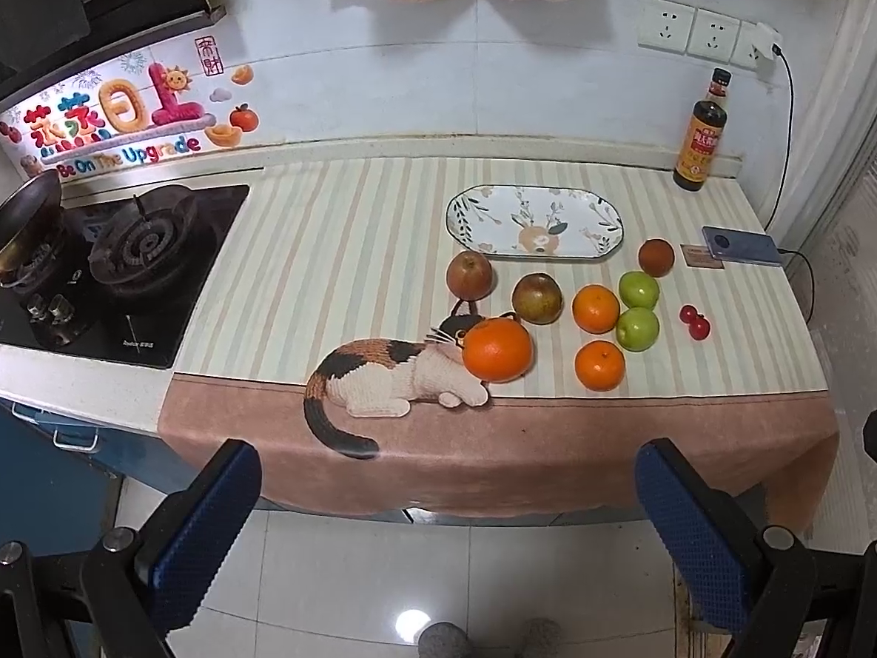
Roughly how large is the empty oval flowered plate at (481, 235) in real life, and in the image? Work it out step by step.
Physical size ≈ 28.1 cm
Opposite edges: (445, 221), (622, 223)
Apparent size = √((622 - 445)² + (223 - 221)²) = 177 px
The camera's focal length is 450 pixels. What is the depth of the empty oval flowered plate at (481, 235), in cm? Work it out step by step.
Distance = focal length × physical size / apparent size = 450 × 28.1 / 177 = 71.4 cm
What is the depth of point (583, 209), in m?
0.71
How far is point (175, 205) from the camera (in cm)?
72.4
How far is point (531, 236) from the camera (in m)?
0.68
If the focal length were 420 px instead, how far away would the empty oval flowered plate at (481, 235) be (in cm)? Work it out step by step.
Distance = focal length × physical size / apparent size = 420 × 28.1 / 177 = 66.7 cm
